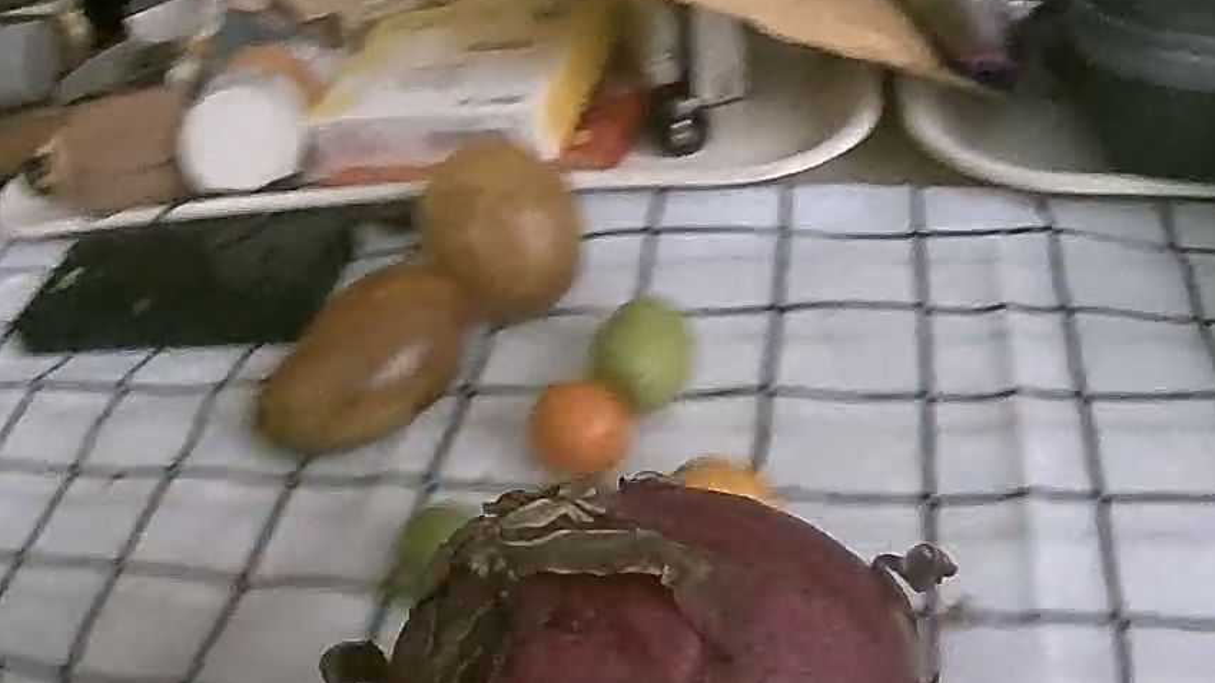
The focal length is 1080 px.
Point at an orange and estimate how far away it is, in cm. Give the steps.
Pixel: (578, 425)
Endpoints: (530, 428), (631, 428)
Span in the image = 631 − 530 = 101 px
True span ≈ 2.8 cm
Depth = focal length × true span ÷ span in the image = 1080 × 2.8 ÷ 101 = 29.9 cm
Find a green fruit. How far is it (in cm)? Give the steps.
Pixel: (643, 354)
Endpoints: (615, 392), (680, 312)
Span in the image = √((680 − 615)² + (392 − 312)²) = 103 px
True span ≈ 3.1 cm
Depth = focal length × true span ÷ span in the image = 1080 × 3.1 ÷ 103 = 32.5 cm
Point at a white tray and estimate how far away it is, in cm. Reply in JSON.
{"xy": [809, 109], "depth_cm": 41.4}
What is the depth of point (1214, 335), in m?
0.304
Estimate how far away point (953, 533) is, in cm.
26.6
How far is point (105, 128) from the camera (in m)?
0.408
